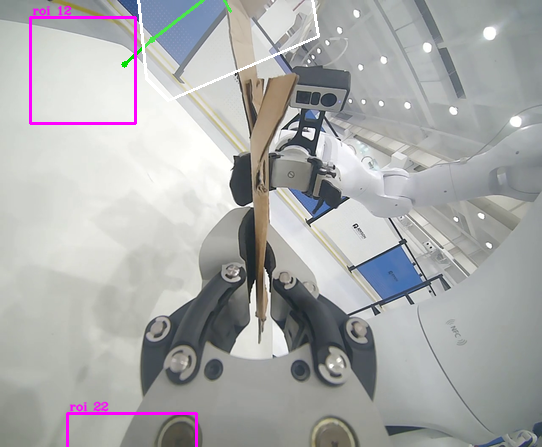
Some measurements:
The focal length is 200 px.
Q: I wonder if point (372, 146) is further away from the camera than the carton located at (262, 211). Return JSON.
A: {"value": true}
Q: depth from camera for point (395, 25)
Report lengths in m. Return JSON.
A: {"value_m": 3.93}
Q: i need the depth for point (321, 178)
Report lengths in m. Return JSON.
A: {"value_m": 0.25}
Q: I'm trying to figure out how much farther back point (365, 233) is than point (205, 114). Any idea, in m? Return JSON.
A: {"value_m": 0.84}
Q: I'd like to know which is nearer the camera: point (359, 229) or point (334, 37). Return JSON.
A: {"value": "point (359, 229)"}
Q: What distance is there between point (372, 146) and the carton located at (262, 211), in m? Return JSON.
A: {"value_m": 7.14}
